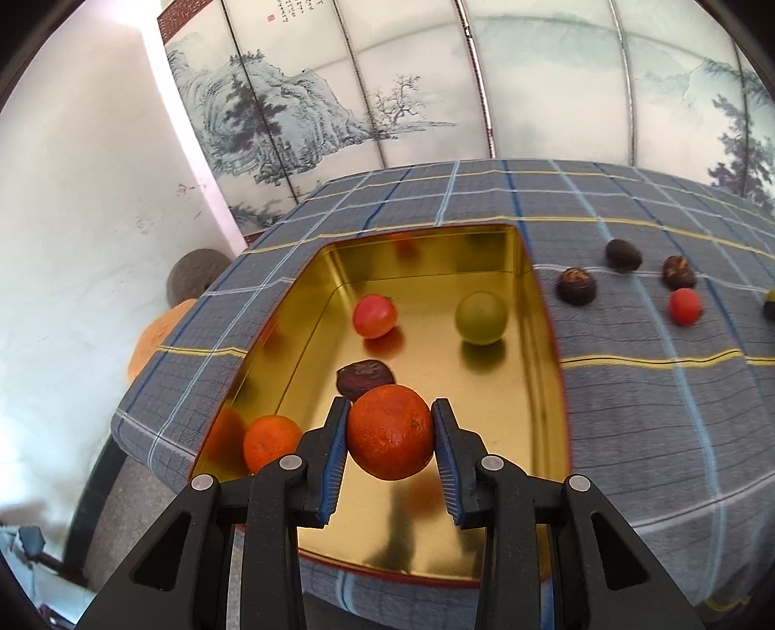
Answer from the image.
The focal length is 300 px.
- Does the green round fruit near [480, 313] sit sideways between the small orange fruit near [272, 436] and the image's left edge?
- no
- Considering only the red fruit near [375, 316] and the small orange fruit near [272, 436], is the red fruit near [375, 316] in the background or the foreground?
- the background
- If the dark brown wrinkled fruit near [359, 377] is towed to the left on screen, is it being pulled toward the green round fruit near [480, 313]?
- no
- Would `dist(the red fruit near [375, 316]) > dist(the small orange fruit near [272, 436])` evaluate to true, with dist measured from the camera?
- yes
